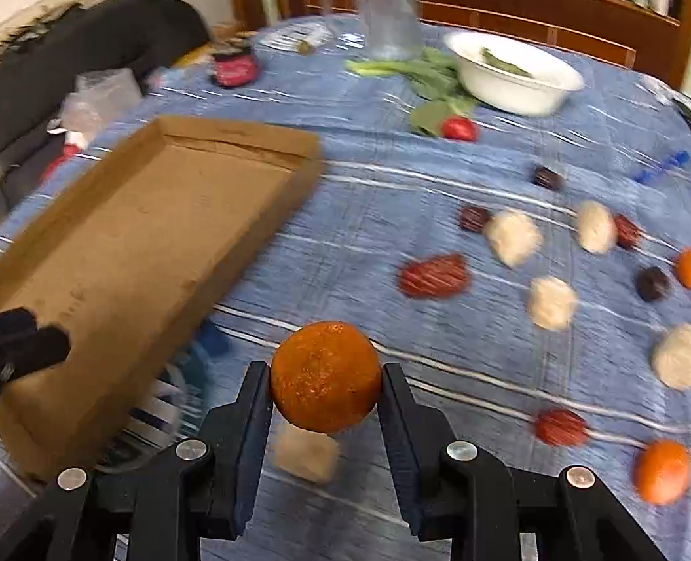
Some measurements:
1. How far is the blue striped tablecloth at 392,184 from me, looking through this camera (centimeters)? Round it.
31 centimeters, roughly.
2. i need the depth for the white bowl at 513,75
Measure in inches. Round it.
About 13 inches from the camera.
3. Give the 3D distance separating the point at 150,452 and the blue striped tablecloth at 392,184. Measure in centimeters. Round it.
I'd say 25 centimeters.
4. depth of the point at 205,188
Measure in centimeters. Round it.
It's about 33 centimeters away.
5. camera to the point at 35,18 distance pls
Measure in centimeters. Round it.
That's 81 centimeters.
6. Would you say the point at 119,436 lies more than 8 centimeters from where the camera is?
Yes.
